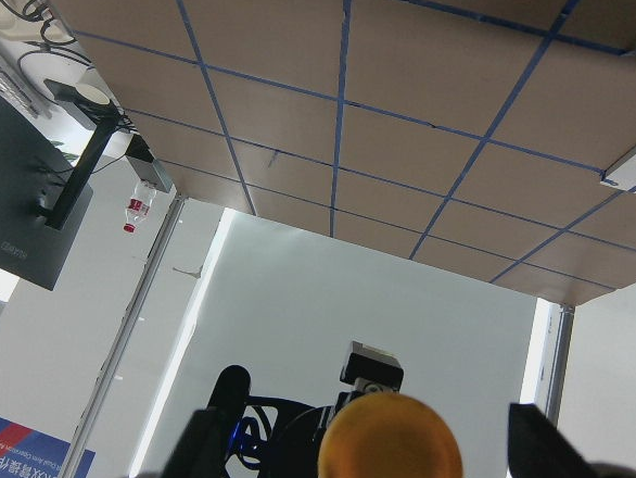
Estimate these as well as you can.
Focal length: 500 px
> Estimate the camera's range to the spot at pixel (191, 423). (Unit: metres) Return JSON.
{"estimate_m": 0.138}
> If you stretched a string from the spot at pixel (223, 134) straight to the spot at pixel (563, 129), how long would it be, in metres? Return JSON.
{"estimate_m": 0.655}
> What is the depth value of the spot at pixel (534, 268), in metres? Return JSON.
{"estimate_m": 1.258}
> Would the spot at pixel (563, 129) be farther from the viewpoint than the spot at pixel (223, 134)? Return JSON.
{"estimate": false}
> distance the spot at pixel (541, 228) and the spot at pixel (191, 423)
(Unit: metres) Return JSON.
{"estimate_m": 1.029}
